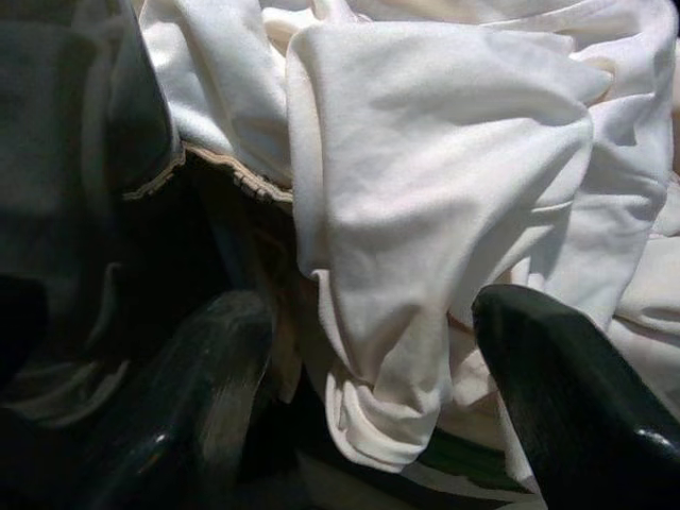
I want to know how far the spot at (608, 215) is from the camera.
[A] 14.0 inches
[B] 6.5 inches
[B]

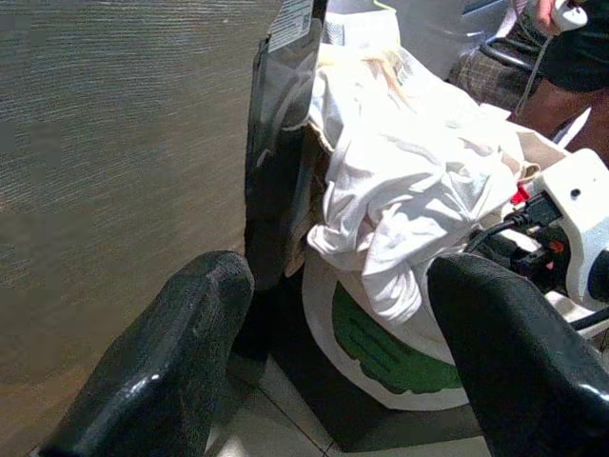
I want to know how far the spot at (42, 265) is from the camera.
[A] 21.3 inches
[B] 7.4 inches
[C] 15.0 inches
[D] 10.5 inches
[B]

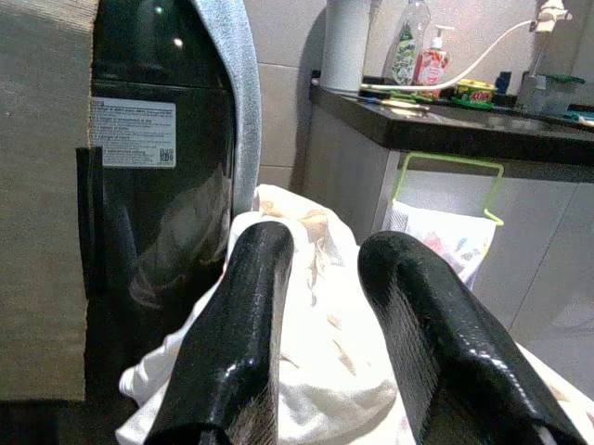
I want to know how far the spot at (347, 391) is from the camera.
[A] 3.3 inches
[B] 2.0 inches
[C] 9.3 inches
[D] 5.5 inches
[C]

